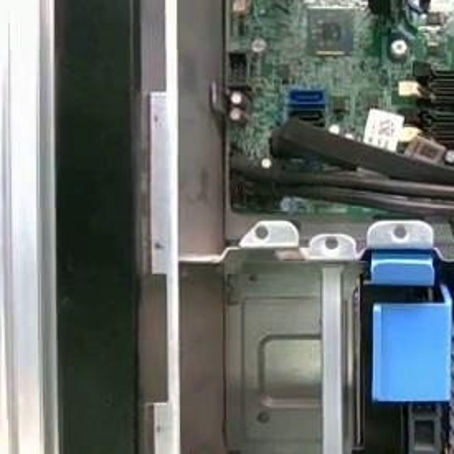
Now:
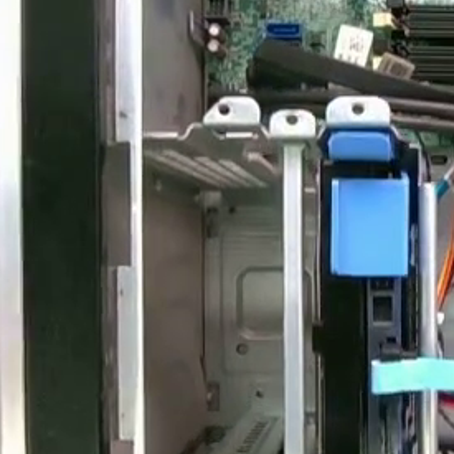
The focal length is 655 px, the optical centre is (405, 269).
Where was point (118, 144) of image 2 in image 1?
[154, 276]
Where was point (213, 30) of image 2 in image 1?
[235, 98]
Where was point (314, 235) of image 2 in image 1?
[353, 351]
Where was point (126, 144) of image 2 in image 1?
[162, 276]
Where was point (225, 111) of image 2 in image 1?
[262, 234]
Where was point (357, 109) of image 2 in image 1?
[399, 232]
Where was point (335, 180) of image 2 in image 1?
[378, 305]
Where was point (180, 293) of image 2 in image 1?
[204, 371]
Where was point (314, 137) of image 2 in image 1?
[354, 259]
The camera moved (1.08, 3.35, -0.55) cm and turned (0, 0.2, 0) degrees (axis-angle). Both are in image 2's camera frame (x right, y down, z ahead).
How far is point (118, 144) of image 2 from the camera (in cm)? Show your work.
Match in image 1: (154, 276)
Lens distortion: small
With the camera's turn undone = (154, 276) rotated by (0, -0.2, 0) degrees = (151, 276)
Disparity in y = 276 - 144 = 132 px
Pixels from centre = 276 - 269 = 7 px
Depth = (focal length * move down - pixels from centre * move ahead) / disparity = (655 * 3.35 - 7 * (-0.55)) / 132 = (2194.25 - (-3.85)) / 132 = 2198.1 / 132 = 16.7 cm
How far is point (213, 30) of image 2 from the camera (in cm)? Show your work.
Match in image 1: (235, 98)
Lens distortion: small
With the camera's turn undone = (235, 98) rotated by (0, -0.2, 0) degrees = (233, 98)
Disparity in y = 98 - 30 = 68 px
Pixels from centre = 98 - 269 = -171 px
Depth = (focal length * move down - pixels from centre * move ahead) / disparity = (655 * 3.35 - (-171) * (-0.55)) / 68 = (2194.25 - 94.05) / 68 = 2100.2 / 68 = 30.9 cm
